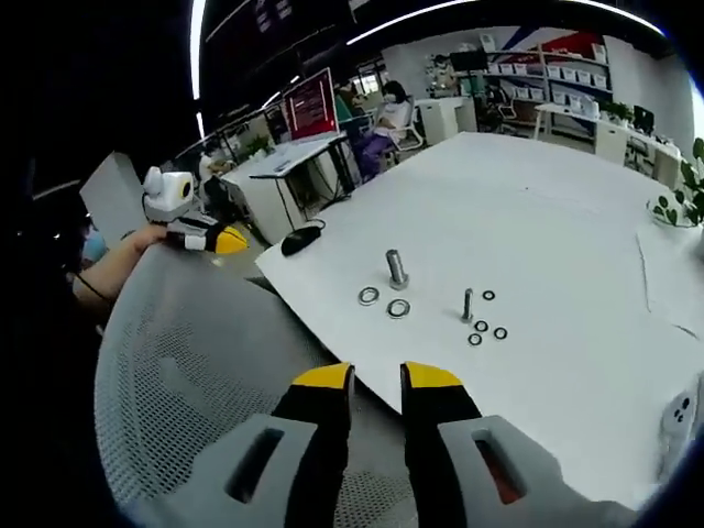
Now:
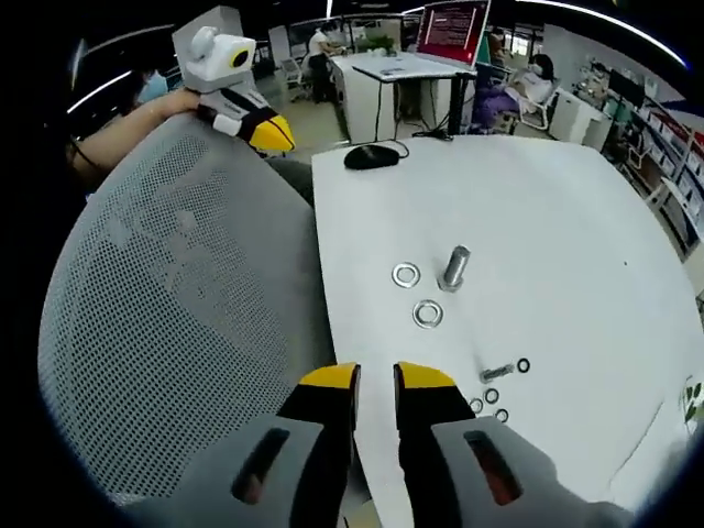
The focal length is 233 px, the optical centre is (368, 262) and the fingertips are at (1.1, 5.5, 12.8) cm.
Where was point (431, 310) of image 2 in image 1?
[399, 306]
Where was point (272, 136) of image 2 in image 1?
[231, 242]
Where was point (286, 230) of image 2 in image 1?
[267, 315]
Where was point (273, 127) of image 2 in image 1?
[228, 235]
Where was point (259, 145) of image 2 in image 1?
[223, 252]
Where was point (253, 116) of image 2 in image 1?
[211, 231]
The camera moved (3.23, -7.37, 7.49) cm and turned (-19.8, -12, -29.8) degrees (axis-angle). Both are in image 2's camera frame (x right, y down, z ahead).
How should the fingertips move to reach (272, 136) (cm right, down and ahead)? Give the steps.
Match in image 1: (231, 242)
Lens distortion: large, but it has little effect on this depth
Corrected for the turn = (231, 242) rotated by (19.8, 12, 29.8) degrees = (324, 105)
Parallax in x = 324 - 272 = 52 px
Pixels from centre = 324 - 368 = -44 px
Depth = (focal length · move right - pixels from centre · move ahead) / parallax = (233 · 3.23 - (-44) · 7.49) / 52 = (752.59 - (-329.56)) / 52 = 1082.15 / 52 = 20.8 cm
Right of the camera ≈ -10.3 cm
Down from the camera ≈ -13.4 cm
Offset = (right, down, depth) - fingertips = (-10.3, -13.4, 20.8) - (1.1, 5.5, 12.8) = (-11.4, -18.9, 8.0) cm
Would closing now pinch that exact spot? no
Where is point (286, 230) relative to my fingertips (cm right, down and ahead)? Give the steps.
Match in image 1: (267, 315)
Lens distortion: too large to triangulate
Depth by eye ≈ 30.4 cm
Right of the camera ≈ -11.3 cm
Down from the camera ≈ -4.4 cm
Offset = (right, down, depth) - fingertips = (-11.3, -4.4, 30.4) - (1.1, 5.5, 12.8) = (-12.4, -9.9, 17.6) cm
Would closing now pinch that exact spot? no
